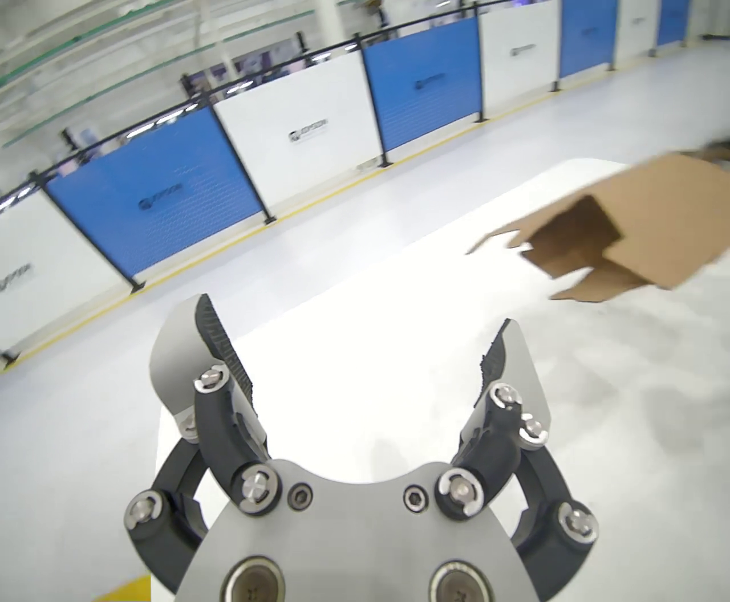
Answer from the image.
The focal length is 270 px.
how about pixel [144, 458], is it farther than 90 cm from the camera Yes
